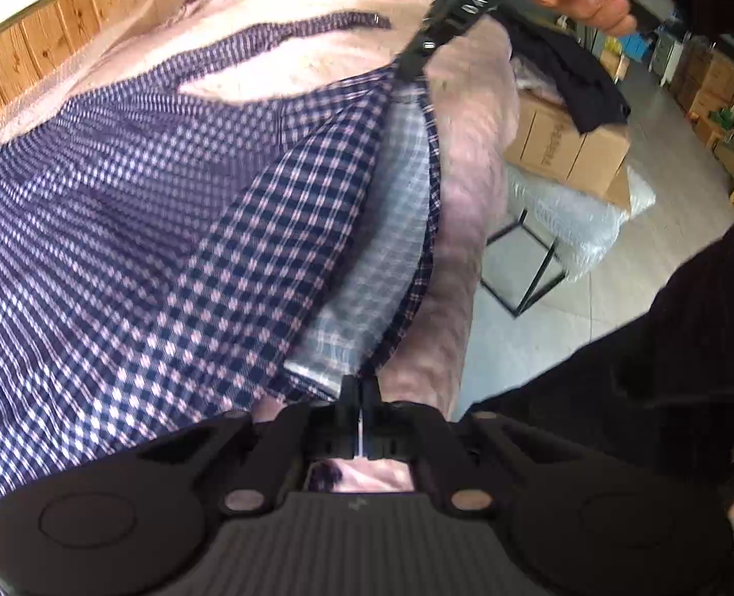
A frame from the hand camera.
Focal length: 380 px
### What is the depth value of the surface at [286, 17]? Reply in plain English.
About 586 mm from the camera.

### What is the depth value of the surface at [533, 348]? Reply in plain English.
About 1065 mm from the camera.

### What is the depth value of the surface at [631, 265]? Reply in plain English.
About 1244 mm from the camera.

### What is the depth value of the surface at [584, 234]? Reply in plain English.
About 678 mm from the camera.

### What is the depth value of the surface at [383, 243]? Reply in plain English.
About 229 mm from the camera.

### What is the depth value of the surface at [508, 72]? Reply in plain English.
About 438 mm from the camera.

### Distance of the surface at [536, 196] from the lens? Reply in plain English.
Somewhere near 716 mm.

